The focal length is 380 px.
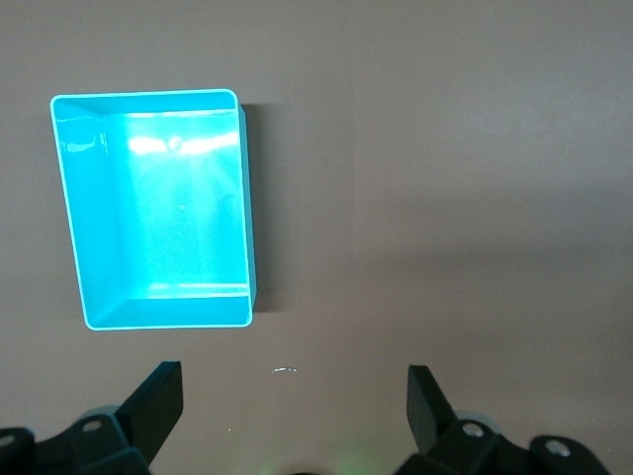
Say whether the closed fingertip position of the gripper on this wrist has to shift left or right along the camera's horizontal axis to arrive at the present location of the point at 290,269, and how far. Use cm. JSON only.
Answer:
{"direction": "left", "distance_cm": 3.8}

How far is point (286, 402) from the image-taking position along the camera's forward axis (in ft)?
2.237

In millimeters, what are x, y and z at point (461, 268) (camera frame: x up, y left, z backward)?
(-45, -234, -632)

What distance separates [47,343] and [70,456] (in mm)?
706

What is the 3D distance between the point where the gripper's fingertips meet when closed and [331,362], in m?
0.524

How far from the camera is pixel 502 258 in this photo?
0.628m

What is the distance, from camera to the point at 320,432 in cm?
69.5

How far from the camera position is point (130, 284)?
0.637 meters

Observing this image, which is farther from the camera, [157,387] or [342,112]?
[342,112]

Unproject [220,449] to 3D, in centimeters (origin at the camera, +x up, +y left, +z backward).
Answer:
(-38.3, 18.4, -70.2)

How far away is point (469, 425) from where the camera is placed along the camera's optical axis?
4.18 inches

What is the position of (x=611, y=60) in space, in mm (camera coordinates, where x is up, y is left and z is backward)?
(269, -434, -566)

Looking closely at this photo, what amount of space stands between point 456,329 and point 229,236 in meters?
0.412

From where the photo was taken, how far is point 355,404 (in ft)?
2.239

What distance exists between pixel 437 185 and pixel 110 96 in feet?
1.569

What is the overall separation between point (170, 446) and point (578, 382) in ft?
2.445

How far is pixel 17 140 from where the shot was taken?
58.8cm

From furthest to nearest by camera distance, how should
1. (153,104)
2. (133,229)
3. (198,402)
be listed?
(198,402) → (133,229) → (153,104)

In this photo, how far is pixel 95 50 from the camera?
563mm

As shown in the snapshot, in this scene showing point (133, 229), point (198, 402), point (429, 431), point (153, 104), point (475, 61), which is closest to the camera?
point (429, 431)

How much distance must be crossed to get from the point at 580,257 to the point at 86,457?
2.378 feet

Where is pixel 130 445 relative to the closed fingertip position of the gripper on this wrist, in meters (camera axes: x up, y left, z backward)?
(0.006, 0.042, 0.059)

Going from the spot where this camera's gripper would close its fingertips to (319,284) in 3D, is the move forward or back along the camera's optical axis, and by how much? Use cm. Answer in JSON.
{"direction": "forward", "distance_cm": 47.3}

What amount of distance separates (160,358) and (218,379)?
106 mm

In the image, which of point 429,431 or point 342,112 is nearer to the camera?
point 429,431

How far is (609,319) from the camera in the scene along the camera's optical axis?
2.134 ft

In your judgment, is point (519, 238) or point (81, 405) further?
point (81, 405)
